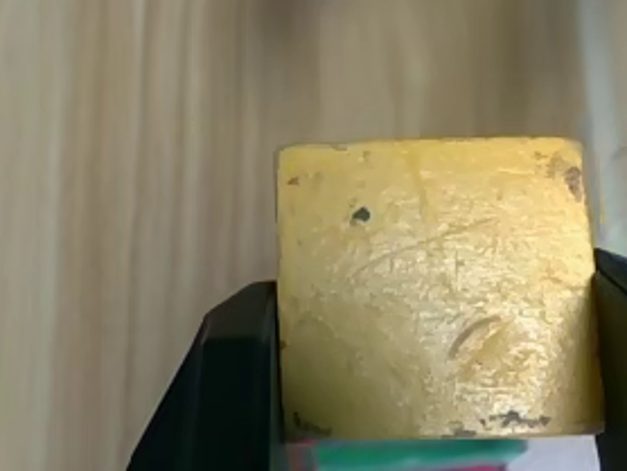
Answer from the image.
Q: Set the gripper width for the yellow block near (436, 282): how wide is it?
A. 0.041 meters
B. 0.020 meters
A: A
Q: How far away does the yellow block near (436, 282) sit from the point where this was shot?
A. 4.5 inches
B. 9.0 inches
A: A
